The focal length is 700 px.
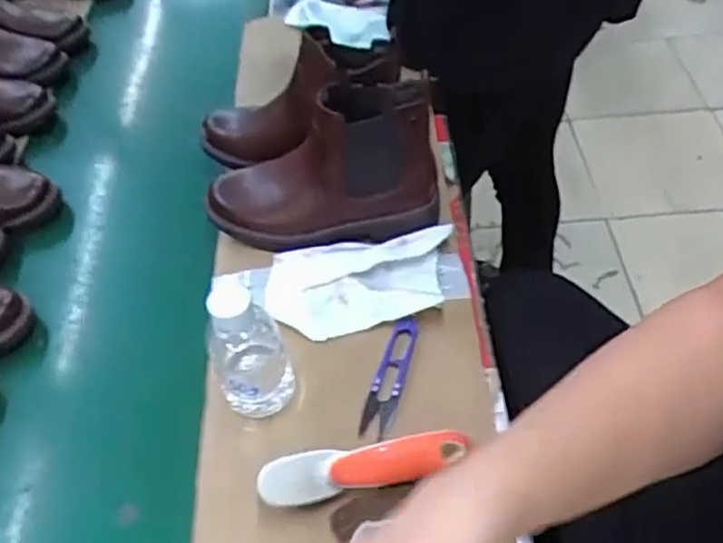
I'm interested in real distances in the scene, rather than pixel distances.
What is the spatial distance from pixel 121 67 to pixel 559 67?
665 mm

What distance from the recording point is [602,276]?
157.6cm

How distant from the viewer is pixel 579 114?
1800 mm

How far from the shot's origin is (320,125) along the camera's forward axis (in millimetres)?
617

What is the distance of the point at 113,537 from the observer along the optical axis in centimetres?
56.7

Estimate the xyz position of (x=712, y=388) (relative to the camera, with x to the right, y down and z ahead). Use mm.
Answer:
(172, 57, 343)

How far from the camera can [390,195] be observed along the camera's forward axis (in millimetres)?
667

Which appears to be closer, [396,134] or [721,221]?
[396,134]

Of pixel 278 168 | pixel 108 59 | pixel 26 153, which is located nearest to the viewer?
pixel 278 168

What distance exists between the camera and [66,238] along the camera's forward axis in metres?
0.839

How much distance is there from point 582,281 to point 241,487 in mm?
1158

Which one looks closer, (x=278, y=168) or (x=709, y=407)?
(x=709, y=407)

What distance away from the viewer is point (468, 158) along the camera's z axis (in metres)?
1.042

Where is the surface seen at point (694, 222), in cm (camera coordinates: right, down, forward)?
(77.3, -11.5, 162.9)

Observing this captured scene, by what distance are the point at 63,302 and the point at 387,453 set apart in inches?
15.82

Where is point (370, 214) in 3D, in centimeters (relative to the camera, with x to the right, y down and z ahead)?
(0.9, -5.5, 68.2)

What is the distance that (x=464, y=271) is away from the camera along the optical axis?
68.1cm

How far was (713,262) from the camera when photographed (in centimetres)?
153.4

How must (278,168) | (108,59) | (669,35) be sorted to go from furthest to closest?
(669,35) > (108,59) > (278,168)

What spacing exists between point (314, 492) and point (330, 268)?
226 millimetres

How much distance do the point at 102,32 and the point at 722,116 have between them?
1564 millimetres

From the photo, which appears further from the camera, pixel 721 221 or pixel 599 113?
pixel 599 113

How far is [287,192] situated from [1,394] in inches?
13.30
